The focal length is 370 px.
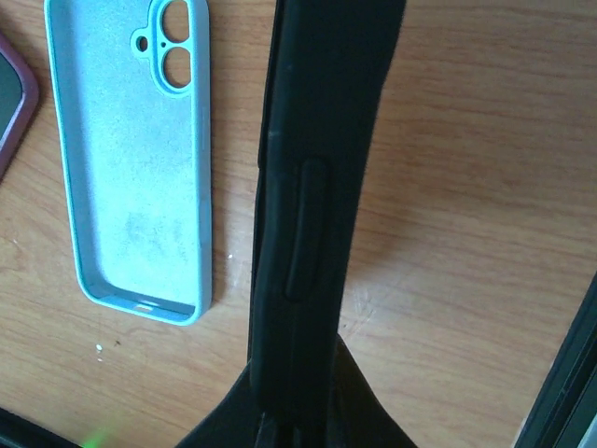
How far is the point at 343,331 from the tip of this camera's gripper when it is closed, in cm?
7.3

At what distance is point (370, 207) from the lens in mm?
145

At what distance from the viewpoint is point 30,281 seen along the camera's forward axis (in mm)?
224

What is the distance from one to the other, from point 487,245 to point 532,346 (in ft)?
0.146

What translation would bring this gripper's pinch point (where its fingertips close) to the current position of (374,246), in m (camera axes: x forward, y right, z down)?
(0.053, 0.029, -0.023)

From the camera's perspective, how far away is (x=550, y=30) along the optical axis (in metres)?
0.112

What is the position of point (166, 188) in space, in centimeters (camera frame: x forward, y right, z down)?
(16.8, -6.1, -1.6)

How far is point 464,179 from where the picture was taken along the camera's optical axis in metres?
0.131

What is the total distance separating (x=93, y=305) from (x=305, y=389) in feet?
0.634

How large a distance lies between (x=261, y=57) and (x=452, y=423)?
175 mm

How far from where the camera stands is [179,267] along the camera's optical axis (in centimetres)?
17.8

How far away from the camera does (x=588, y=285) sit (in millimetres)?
128

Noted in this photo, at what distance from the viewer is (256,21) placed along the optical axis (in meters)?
0.139

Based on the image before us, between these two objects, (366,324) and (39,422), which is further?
(39,422)

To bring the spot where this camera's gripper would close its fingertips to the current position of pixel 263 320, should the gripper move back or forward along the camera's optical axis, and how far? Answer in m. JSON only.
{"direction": "back", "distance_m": 0.037}

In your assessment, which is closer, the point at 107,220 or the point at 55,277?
the point at 107,220

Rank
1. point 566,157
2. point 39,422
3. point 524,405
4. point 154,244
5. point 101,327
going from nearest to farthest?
point 566,157
point 524,405
point 154,244
point 101,327
point 39,422

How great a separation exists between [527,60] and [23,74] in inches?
8.33

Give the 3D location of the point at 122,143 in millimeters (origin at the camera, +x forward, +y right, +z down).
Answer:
(169, -82, -37)

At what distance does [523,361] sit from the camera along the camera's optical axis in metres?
0.143

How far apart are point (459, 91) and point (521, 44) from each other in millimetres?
22

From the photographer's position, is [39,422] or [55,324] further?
[39,422]

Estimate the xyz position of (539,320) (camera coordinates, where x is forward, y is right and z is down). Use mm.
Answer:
(136, 91, 37)

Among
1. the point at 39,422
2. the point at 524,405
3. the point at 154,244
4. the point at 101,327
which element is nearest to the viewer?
the point at 524,405

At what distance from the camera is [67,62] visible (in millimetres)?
163

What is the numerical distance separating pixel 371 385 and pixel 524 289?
0.255ft

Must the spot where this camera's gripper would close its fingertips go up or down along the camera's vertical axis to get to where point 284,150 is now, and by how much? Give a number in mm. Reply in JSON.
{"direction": "up", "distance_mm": 43}
